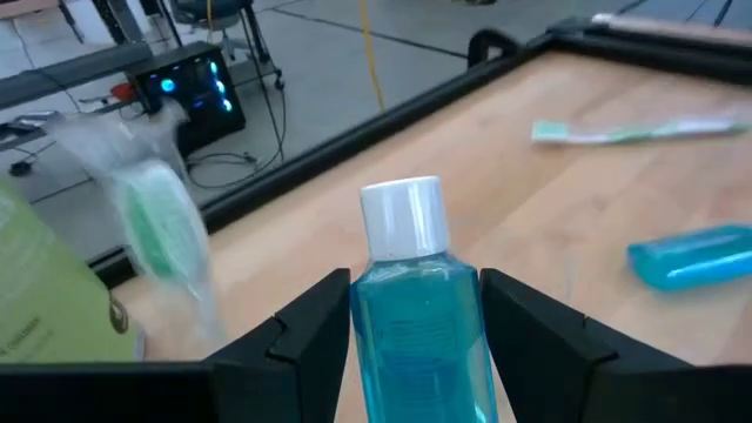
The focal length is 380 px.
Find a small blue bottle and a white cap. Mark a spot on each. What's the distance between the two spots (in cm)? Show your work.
Small blue bottle: at (414, 311), depth ~ 9.2 cm
White cap: at (403, 217), depth ~ 9.9 cm
Gap in the image plane ~ 2.3 cm
Depth gap = 9.9 - 9.2 = 0.7 cm
Distance = sqrt(gap in the image plane**2 + depth gap**2) = sqrt(2.3**2 + 0.7**2) = 2.4 cm
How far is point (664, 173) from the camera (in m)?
0.303
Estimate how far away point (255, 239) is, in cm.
29.9
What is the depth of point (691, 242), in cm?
22.2
